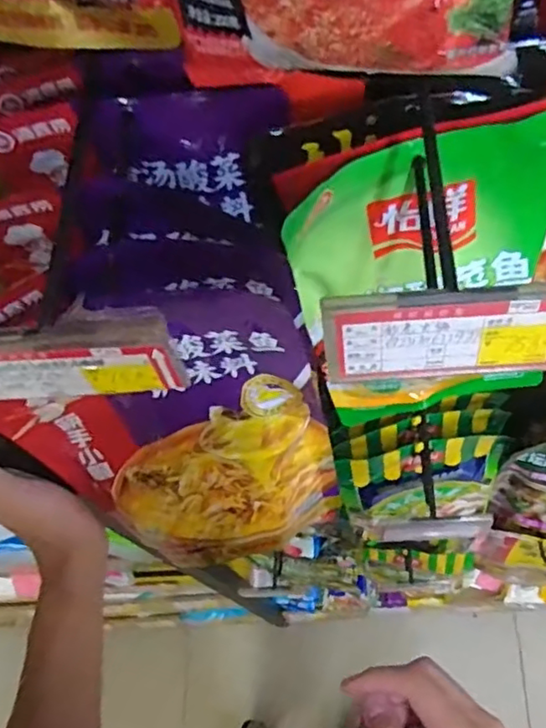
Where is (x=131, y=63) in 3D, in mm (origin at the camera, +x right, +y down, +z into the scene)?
(-78, -171, 389)

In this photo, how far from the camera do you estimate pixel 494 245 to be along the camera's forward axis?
0.390 meters

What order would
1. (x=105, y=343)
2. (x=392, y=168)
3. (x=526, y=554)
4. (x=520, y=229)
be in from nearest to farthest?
(x=105, y=343), (x=392, y=168), (x=520, y=229), (x=526, y=554)

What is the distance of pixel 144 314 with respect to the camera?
0.247 meters

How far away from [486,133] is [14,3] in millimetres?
232

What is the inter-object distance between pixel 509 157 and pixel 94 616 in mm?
411

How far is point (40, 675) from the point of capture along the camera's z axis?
41.4 cm

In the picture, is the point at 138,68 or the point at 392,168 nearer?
the point at 392,168

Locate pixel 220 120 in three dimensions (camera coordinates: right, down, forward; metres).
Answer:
(-0.028, -0.144, 0.394)

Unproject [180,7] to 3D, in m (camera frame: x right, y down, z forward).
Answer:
(-0.035, -0.144, 0.277)

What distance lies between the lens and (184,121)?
15.63 inches

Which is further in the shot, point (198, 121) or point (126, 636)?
point (126, 636)

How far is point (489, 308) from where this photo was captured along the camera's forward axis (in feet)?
0.734

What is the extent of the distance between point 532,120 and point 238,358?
0.211 meters

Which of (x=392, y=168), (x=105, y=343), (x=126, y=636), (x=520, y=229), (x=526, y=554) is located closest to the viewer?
(x=105, y=343)

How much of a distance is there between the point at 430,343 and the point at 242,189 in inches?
8.71

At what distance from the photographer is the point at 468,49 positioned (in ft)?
0.830

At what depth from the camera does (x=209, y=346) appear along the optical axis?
350mm

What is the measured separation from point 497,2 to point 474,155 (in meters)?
0.115

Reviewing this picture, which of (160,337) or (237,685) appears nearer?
(160,337)

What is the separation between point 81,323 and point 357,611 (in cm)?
118.2

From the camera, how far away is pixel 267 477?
428mm

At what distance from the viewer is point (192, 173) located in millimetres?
408
